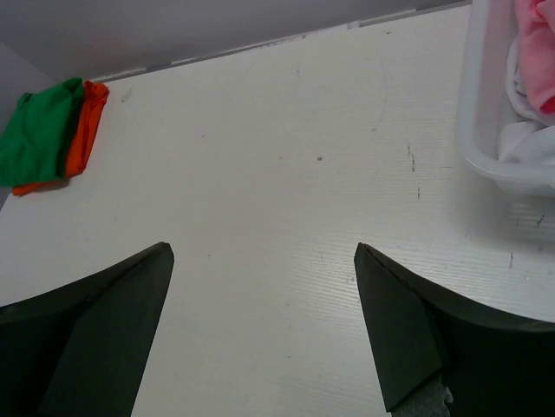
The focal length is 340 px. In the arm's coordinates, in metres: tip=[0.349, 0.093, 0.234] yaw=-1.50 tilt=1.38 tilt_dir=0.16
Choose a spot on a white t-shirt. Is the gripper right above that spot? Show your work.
White t-shirt: pixel (520, 86)
Going straight down, the gripper lands at: (366, 325)
Gap right in the image ~ 0.180 m
Gap up in the image ~ 0.203 m
Image right, in the arm's axes = (cos(yaw), sin(yaw)) = (cos(-1.50), sin(-1.50)) = (0.071, -0.997)
Image up, in the arm's axes = (-sin(yaw), cos(yaw)) = (0.997, 0.071)
Move = gap right * image right + gap up * image up = 0.180 * (0.071, -0.997) + 0.203 * (0.997, 0.071) = (0.215, -0.165) m
Target = tip + move = (0.349, 0.093) + (0.215, -0.165) = (0.564, -0.072) m
Length of the move = sqrt(0.215**2 + (-0.165)**2) = 0.271 m
Lined up (within 0.02 m)? 0.271 >= 0.02, so no
